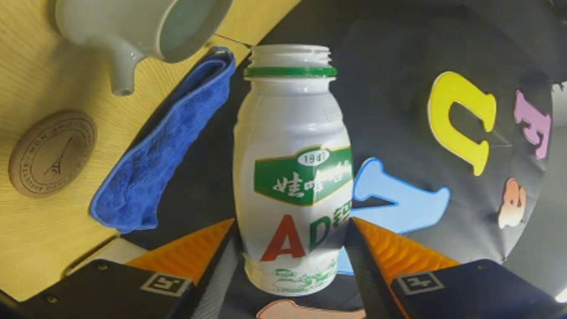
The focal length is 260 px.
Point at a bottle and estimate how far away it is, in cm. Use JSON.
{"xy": [291, 137], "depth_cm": 10.1}
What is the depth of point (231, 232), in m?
0.13
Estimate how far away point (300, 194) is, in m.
0.10
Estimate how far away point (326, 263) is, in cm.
12.5
